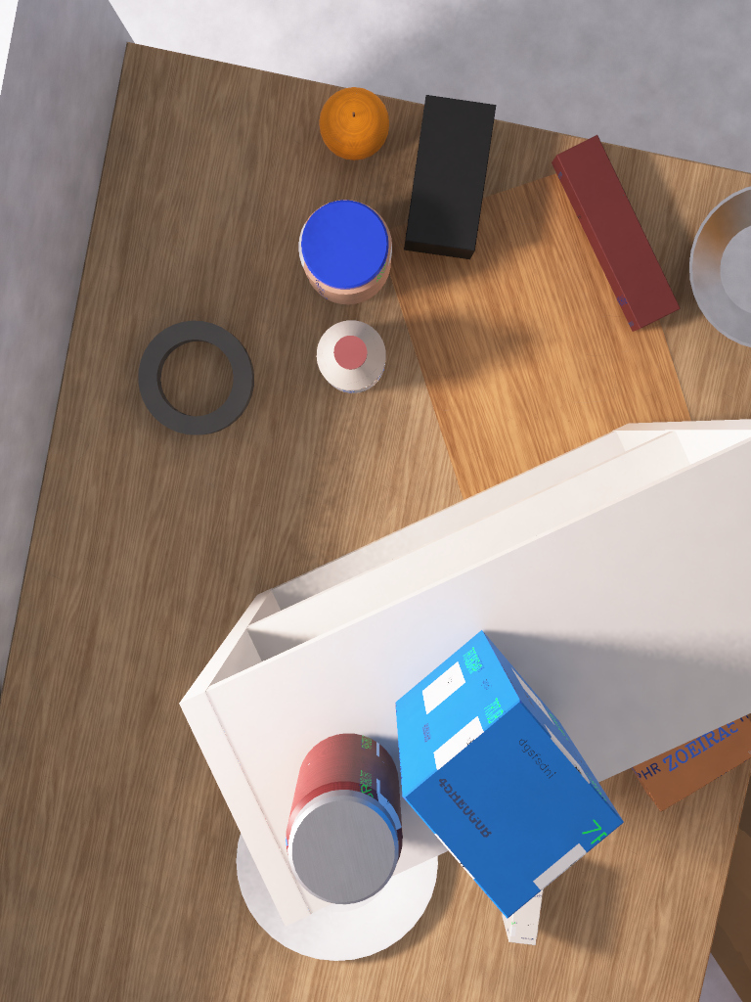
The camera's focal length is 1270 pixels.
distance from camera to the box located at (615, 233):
1.24 m
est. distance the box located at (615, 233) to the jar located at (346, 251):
0.28 m
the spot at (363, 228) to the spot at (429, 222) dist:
0.09 m
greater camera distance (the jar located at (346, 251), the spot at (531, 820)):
the jar located at (346, 251)
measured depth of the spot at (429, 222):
1.21 m
